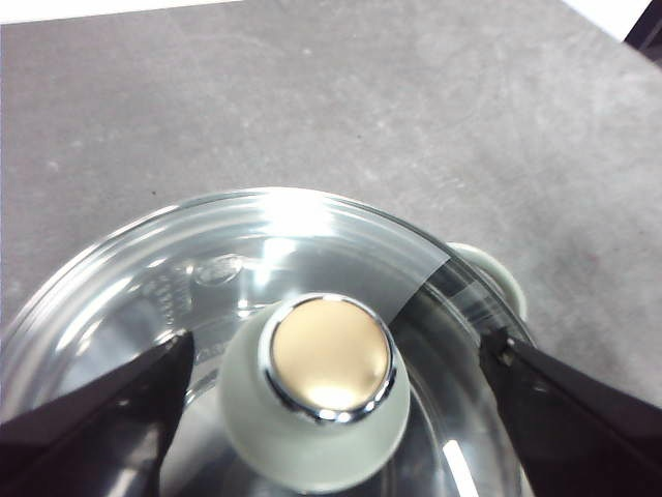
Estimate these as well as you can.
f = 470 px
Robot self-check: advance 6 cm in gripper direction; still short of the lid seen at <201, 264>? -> yes
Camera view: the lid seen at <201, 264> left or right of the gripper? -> left
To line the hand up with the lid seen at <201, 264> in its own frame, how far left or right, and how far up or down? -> left: 7.1 cm and down: 2.1 cm
